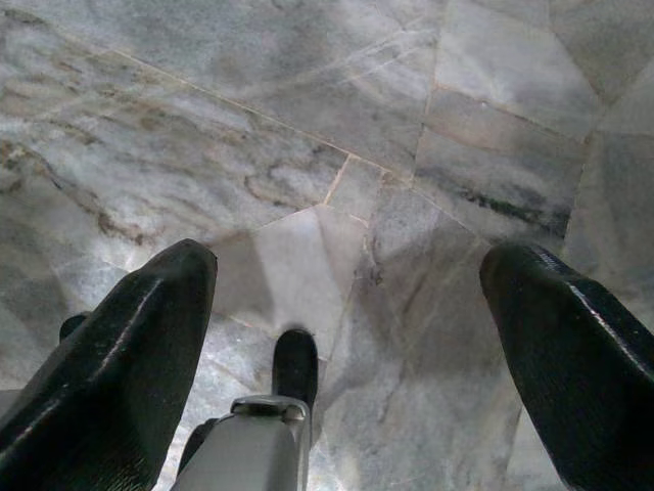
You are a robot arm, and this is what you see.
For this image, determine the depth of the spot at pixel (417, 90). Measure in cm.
Maybe 68.6 cm.
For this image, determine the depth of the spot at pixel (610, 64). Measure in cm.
Maybe 70.2 cm.
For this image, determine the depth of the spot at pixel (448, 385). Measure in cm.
Maybe 65.4 cm.
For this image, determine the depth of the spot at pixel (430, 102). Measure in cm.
Maybe 68.5 cm.
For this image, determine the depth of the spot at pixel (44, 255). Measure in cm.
Maybe 65.8 cm.
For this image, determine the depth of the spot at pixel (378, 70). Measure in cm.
Maybe 68.5 cm.
